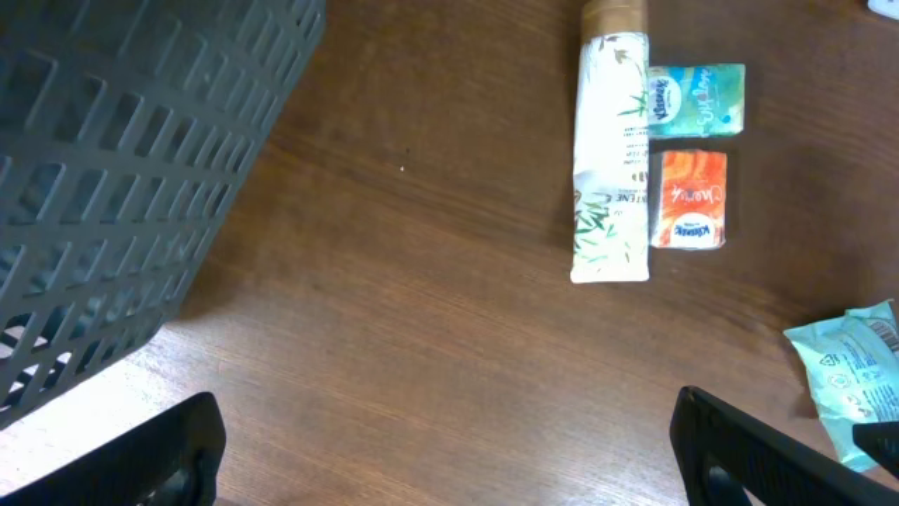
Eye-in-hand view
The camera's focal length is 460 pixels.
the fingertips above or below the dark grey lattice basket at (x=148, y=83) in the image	below
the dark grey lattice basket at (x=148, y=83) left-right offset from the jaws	13.3 centimetres left
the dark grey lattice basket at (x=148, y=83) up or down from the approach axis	up
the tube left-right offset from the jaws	11.7 centimetres right
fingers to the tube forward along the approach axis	27.3 centimetres
